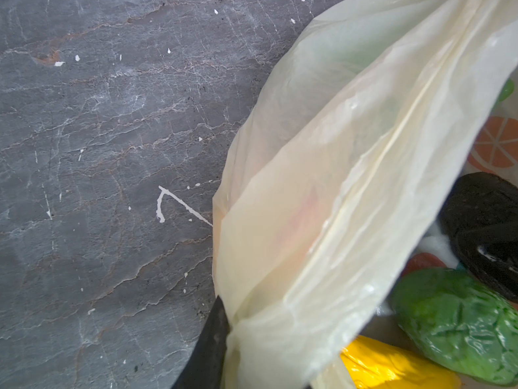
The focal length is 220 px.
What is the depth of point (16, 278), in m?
0.15
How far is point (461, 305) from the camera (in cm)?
13.5
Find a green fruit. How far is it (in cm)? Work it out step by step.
Position in the image: (467, 329)
Opposite edges: (440, 364), (491, 290)
Size in pixels = √((491 − 440)² + (364 − 290)²) = 90 px
Real size ≈ 5.2 cm
Depth = focal length × real size / size in pixels = 220 × 5.2 / 90 = 12.7 cm
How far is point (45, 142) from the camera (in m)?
0.17
